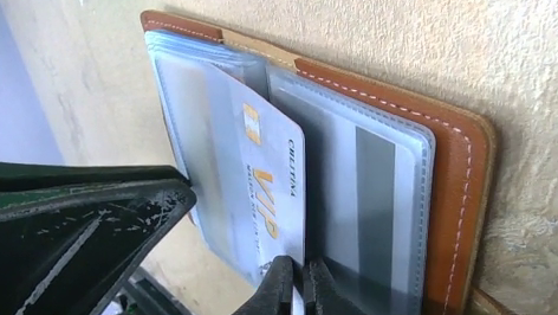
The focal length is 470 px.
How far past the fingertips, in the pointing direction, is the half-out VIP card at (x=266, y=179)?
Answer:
1.5 centimetres or so.
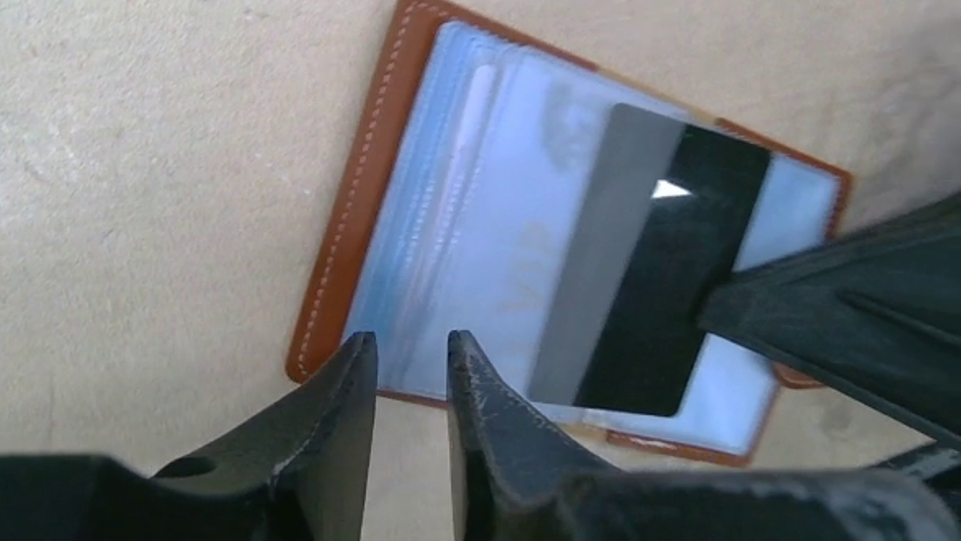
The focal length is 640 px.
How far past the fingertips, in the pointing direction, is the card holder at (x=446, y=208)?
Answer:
3.2 centimetres or so.
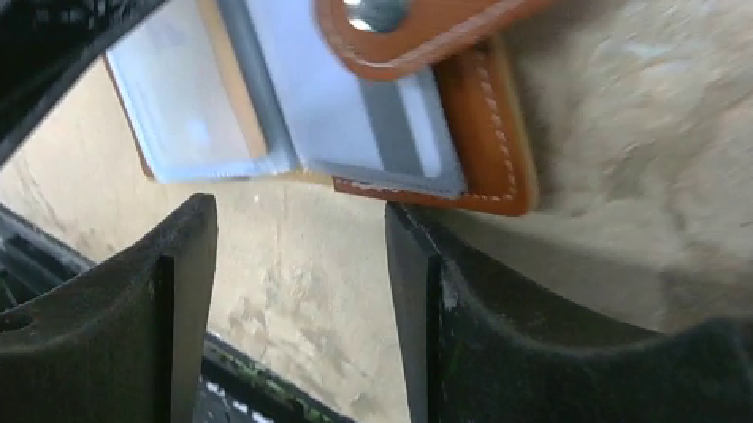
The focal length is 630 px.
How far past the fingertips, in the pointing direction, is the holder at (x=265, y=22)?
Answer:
2.8 centimetres or so.
